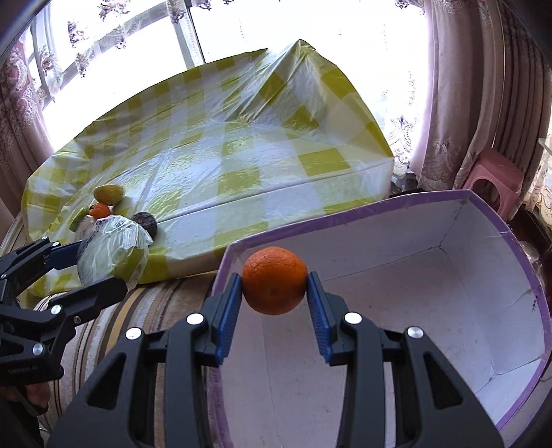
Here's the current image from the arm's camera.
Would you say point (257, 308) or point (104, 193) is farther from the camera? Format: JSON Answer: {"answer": "point (104, 193)"}
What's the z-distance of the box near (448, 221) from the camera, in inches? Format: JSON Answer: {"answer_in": 8.5}
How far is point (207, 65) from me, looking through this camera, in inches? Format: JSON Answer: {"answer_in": 20.0}
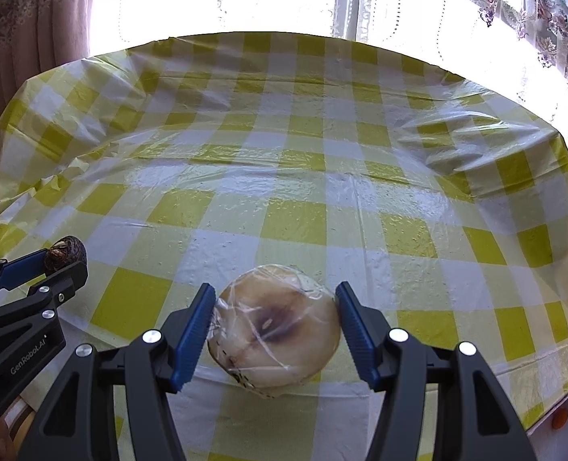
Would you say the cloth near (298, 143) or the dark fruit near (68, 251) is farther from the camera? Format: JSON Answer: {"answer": "cloth"}
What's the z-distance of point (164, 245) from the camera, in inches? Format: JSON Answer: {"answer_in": 7.7}
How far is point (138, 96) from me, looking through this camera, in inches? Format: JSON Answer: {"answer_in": 15.3}
